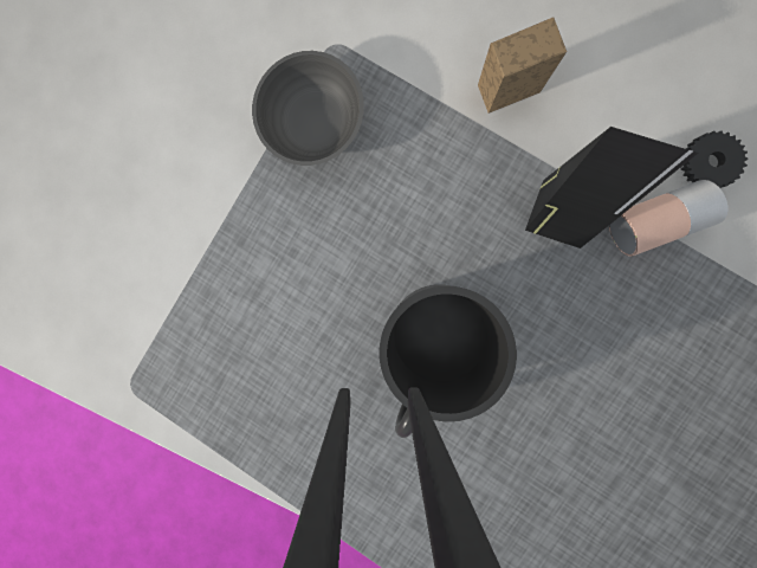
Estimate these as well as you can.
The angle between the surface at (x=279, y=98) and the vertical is 42°.
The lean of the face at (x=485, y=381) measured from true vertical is 0°.
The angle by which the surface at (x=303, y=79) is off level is 48°.
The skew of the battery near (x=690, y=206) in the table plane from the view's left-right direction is 21°.
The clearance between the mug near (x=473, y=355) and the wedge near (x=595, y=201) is 6 centimeters.
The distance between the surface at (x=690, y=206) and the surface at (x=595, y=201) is 7 centimeters.
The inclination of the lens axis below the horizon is 84°.
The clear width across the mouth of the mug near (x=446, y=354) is 7 centimeters.
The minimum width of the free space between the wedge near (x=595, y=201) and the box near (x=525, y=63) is 6 centimeters.
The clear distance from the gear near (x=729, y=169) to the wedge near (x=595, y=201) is 6 centimeters.
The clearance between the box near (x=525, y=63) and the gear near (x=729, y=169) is 11 centimeters.
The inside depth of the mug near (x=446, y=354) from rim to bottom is 8 centimeters.
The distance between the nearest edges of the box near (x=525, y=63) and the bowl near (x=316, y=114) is 9 centimeters.
